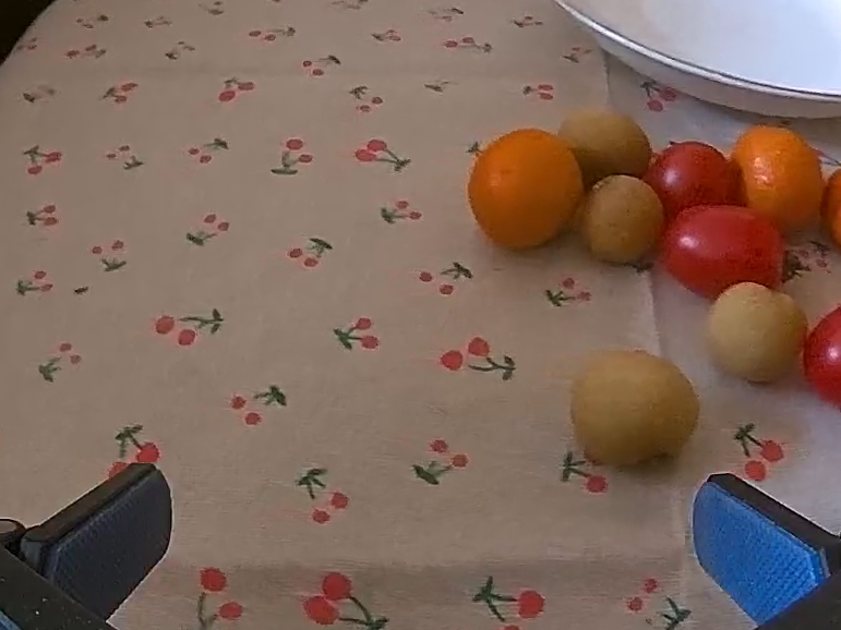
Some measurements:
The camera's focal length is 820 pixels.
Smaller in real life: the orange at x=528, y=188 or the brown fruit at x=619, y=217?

brown fruit

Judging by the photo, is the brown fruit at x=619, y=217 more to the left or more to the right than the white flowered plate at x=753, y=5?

left

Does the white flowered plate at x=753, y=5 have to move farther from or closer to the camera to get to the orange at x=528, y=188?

closer

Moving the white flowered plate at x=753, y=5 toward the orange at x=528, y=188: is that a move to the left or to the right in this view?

left

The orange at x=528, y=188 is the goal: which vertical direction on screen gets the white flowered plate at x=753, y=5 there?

down

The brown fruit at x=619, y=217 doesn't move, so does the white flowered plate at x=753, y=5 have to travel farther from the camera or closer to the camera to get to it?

closer

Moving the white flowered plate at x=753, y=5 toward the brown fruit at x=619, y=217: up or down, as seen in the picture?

down

